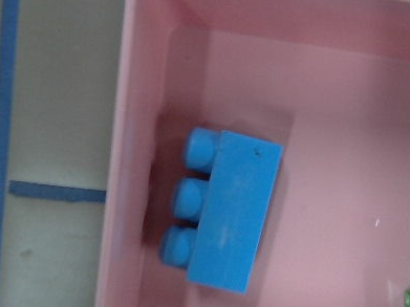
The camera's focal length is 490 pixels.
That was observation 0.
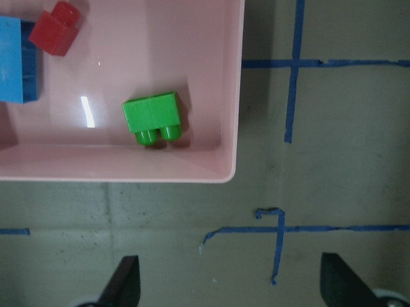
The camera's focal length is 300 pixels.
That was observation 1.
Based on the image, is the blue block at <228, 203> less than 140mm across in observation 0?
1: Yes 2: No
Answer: 1
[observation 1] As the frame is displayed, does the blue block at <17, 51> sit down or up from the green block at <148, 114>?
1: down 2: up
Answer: 2
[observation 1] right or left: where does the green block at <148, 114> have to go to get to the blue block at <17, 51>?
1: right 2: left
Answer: 2
